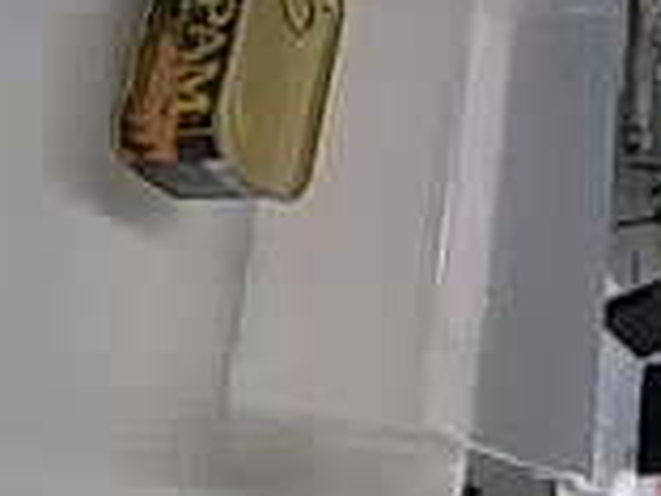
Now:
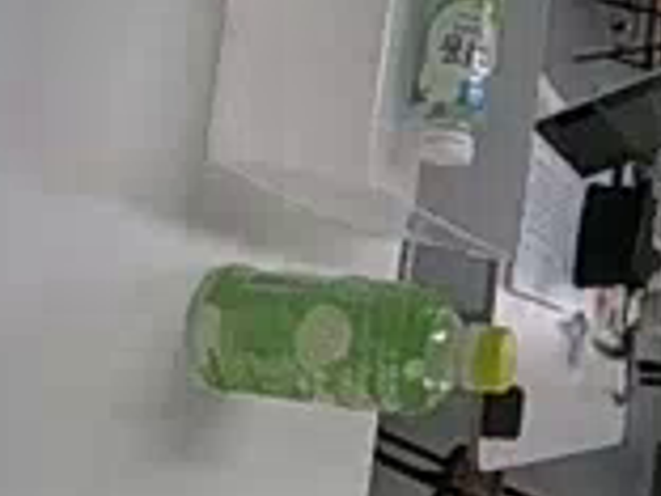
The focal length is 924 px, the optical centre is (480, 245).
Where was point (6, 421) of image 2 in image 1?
out of view
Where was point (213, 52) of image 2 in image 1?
[254, 301]
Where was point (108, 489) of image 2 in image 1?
out of view
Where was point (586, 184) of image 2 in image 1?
[644, 365]
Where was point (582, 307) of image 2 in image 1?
out of view
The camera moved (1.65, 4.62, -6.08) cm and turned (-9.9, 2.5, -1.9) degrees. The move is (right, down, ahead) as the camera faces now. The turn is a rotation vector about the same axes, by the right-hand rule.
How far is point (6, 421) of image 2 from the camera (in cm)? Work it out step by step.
Match in image 1: out of view, so can't triangulate
Estimated depth: about 34.0 cm
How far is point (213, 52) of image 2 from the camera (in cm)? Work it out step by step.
Match in image 1: (254, 301)
Lens distortion: small
Corrected for the turn = (254, 301) rotated by (9.9, -2.5, 1.9) degrees = (210, 132)
Parallax in y = 132 - 52 = 80 px
Pixels from centre = 132 - 245 = -113 px
Depth = (focal length * move down - pixels from centre * move ahead) / parallax = (924 * 4.62 - (-113) * (-6.08)) / 80 = (4268.88 - 687.04) / 80 = 3581.84 / 80 = 44.8 cm
